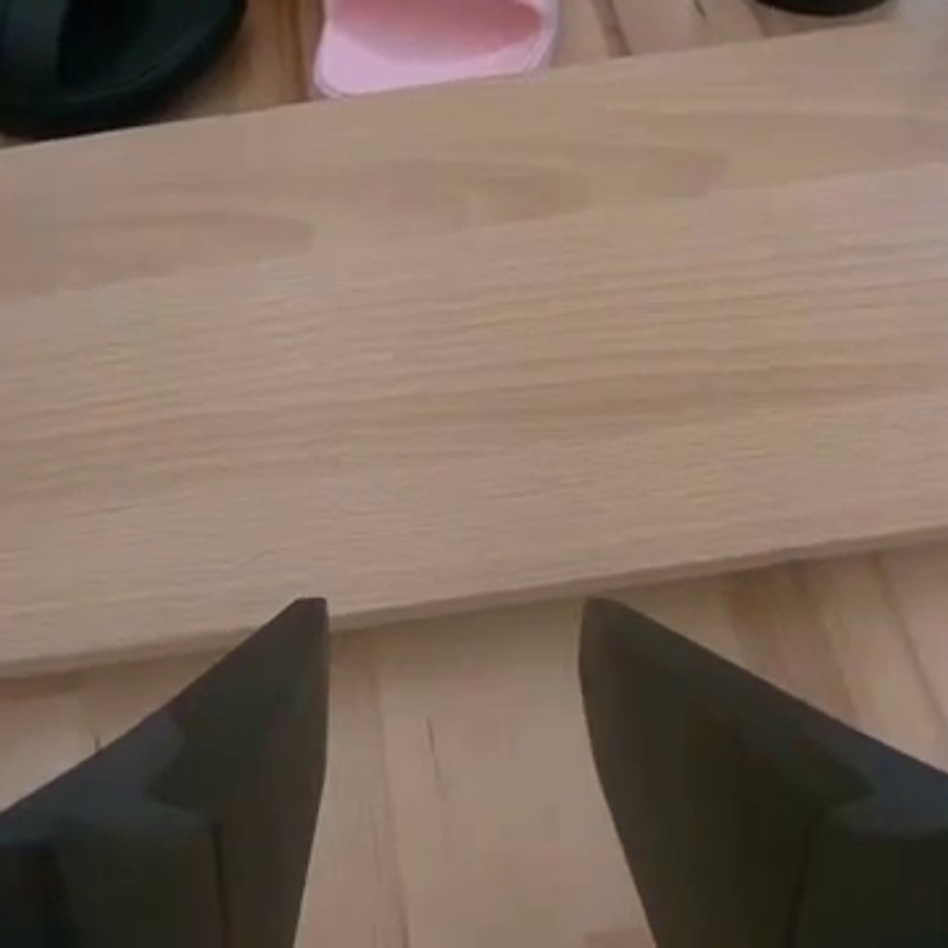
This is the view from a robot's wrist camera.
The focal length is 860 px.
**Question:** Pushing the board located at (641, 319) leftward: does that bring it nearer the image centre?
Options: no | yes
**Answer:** yes

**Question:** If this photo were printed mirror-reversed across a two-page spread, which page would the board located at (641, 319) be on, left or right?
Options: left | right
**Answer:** left

